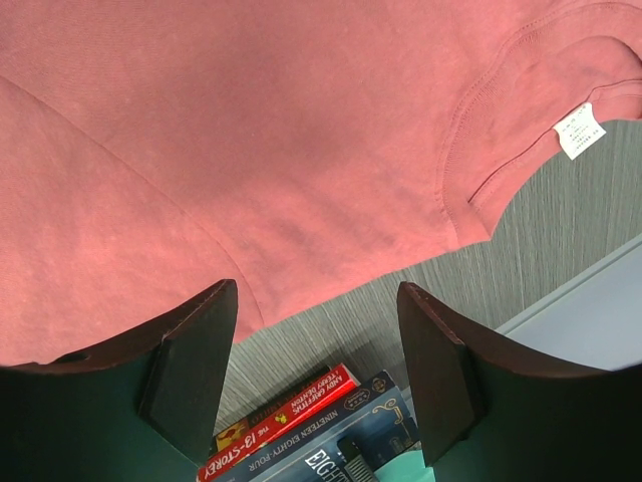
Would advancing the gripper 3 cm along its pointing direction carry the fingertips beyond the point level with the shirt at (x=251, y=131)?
nope
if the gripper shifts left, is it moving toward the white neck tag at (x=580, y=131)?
nope
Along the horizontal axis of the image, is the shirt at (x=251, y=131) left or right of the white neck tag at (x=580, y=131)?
left
